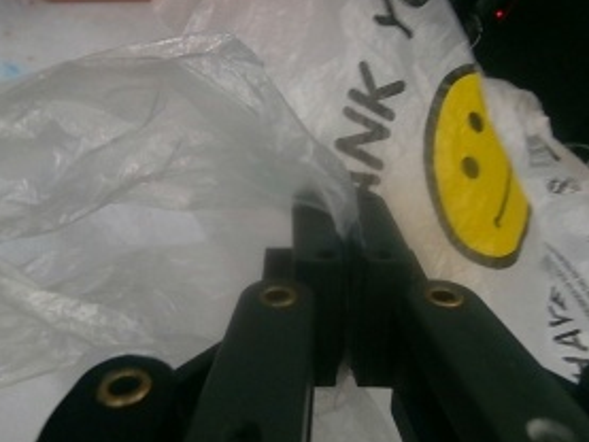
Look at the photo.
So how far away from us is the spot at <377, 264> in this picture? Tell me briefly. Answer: Maybe 8.0 cm.
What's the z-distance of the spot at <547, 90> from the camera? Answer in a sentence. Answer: It's 169.9 cm away.
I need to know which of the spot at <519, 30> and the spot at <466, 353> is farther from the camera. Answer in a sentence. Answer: The spot at <519, 30> lies farther out.
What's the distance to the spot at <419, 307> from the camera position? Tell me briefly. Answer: About 7.1 cm.
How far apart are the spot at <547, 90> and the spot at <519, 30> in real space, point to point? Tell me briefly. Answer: Straight line: 30.3 cm.
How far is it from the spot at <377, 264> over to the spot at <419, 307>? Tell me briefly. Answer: About 1.2 cm, straight-line.
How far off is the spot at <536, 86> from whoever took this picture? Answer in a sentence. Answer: I'd estimate 174.0 cm.
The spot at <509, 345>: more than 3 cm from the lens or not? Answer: yes
